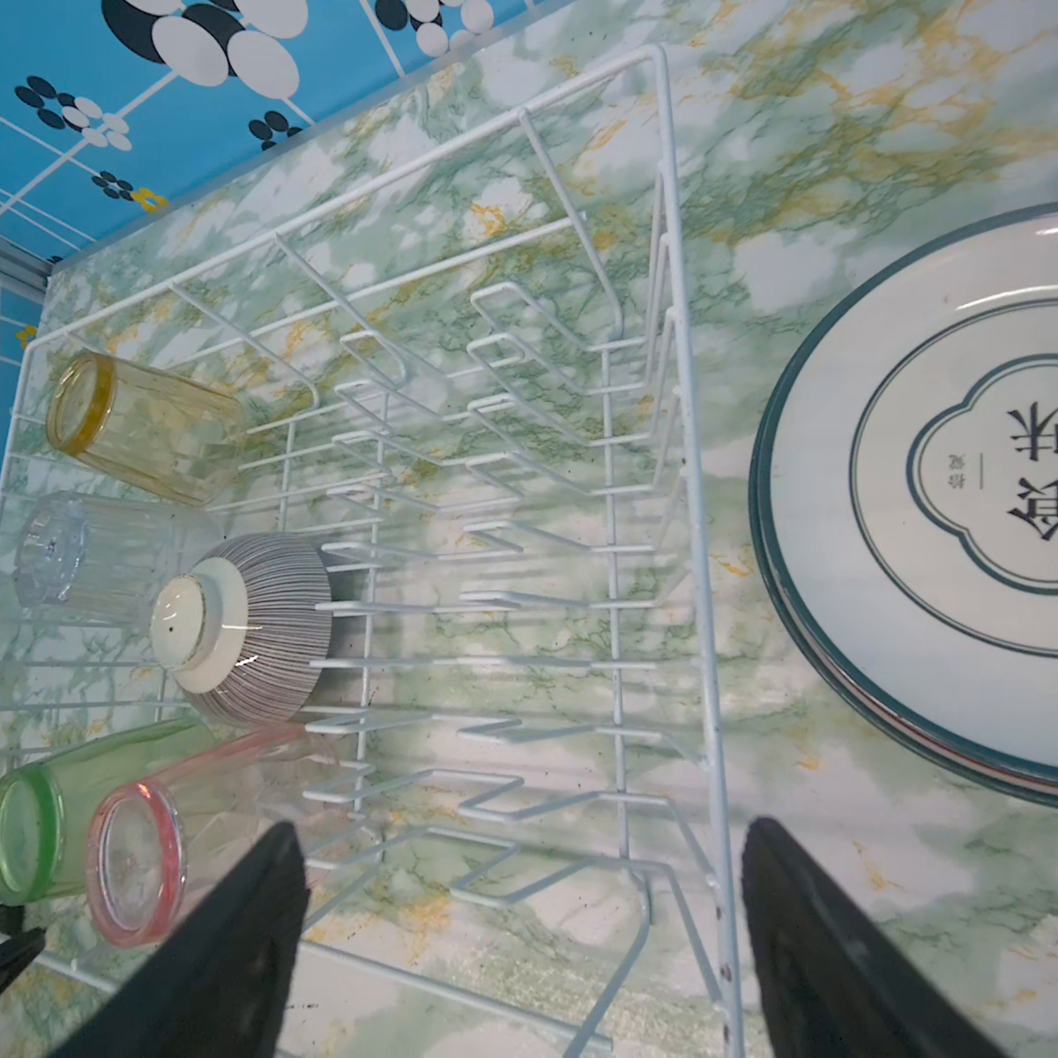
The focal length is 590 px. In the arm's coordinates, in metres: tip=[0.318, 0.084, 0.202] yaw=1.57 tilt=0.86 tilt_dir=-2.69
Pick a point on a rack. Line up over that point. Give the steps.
Rack: at (469, 391)
Where the gripper would land: (713, 751)
Offset right in the picture ≈ -0.127 m
Offset up in the picture ≈ 0.193 m
Picture right, in the arm's axes = (cos(yaw), sin(yaw)) = (cos(1.57), sin(1.57)) = (0.001, 1.000)
Picture up, in the arm's axes = (-sin(yaw), cos(yaw)) = (-1.000, 0.001)
Move = offset right · picture right + offset up · picture up = -0.127 · (0.001, 1.000) + 0.193 · (-1.000, 0.001) = (-0.193, -0.127) m
New position = tip + move = (0.318, 0.084) + (-0.193, -0.127) = (0.125, -0.043) m
Length of the move = √((-0.193)² + (-0.127)²) = 0.231 m
Lined up before moving (within 0.02 m)? 0.231 ≥ 0.02, so no
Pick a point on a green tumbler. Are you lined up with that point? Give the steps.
Green tumbler: at (46, 799)
Where the gripper would land: (713, 751)
Offset right in the picture ≈ -0.292 m
Offset up in the picture ≈ -0.022 m
Picture right, in the arm's axes = (cos(yaw), sin(yaw)) = (cos(1.57), sin(1.57)) = (0.001, 1.000)
Picture up, in the arm's axes = (-sin(yaw), cos(yaw)) = (-1.000, 0.001)
Move = offset right · picture right + offset up · picture up = -0.292 · (0.001, 1.000) + (-0.022) · (-1.000, 0.001) = (0.022, -0.292) m
New position = tip + move = (0.318, 0.084) + (0.022, -0.292) = (0.340, -0.208) m
Length of the move = √(0.022² + (-0.292)²) = 0.293 m
Lined up (within 0.02 m)? 0.293 ≥ 0.02, so no
